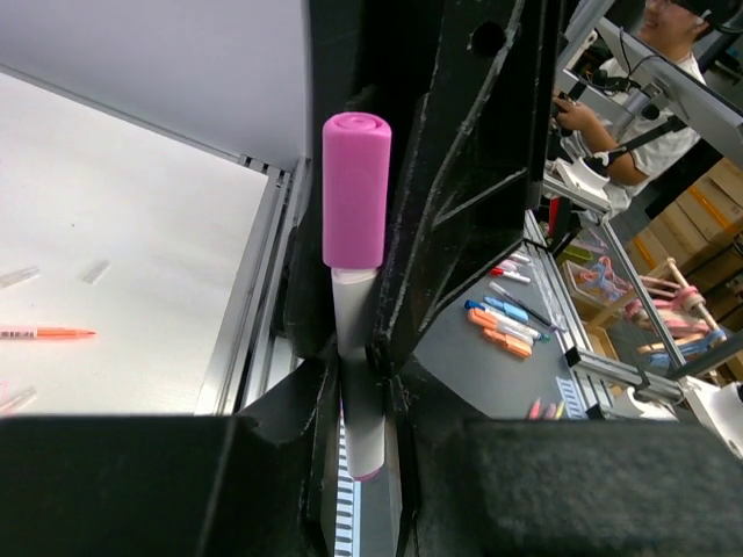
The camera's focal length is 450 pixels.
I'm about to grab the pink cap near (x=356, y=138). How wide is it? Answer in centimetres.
Width-wise, the pink cap near (x=356, y=138) comes in at 1.3 cm.
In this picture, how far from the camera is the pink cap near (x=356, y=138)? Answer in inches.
Looking through the camera, the pink cap near (x=356, y=138) is about 3.5 in away.
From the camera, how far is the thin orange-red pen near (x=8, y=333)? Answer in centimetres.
The thin orange-red pen near (x=8, y=333) lies at roughly 39.4 cm from the camera.
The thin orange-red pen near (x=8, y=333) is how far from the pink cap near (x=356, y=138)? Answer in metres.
The real-world distance between the pink cap near (x=356, y=138) and the thin orange-red pen near (x=8, y=333) is approximately 0.447 m.
